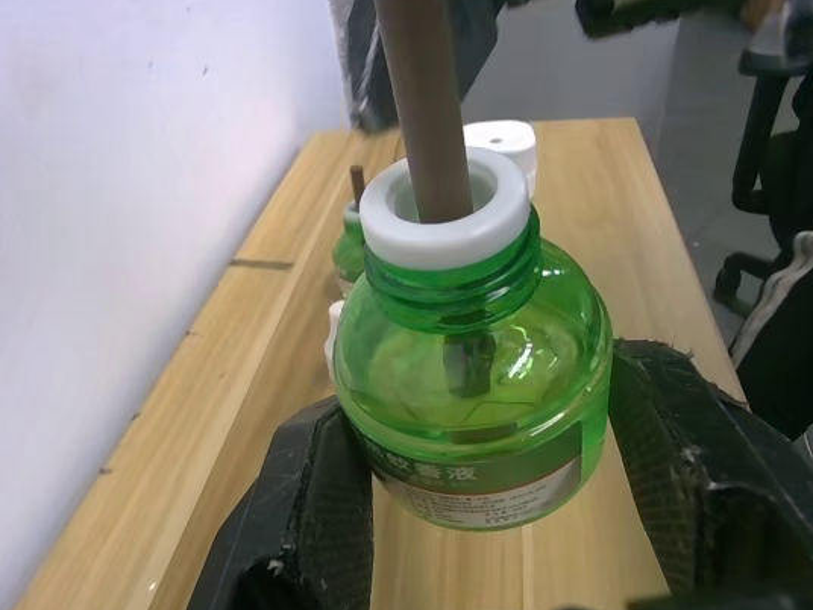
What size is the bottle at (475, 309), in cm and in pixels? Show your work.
Real span: about 5.6 cm
Opposite edges: (459, 528), (488, 150)
Apparent span = sqrt((488 - 459)^2 + (528 - 150)^2) = 379 px
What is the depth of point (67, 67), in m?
0.24
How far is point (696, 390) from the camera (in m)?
0.08
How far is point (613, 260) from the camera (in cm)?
36.8
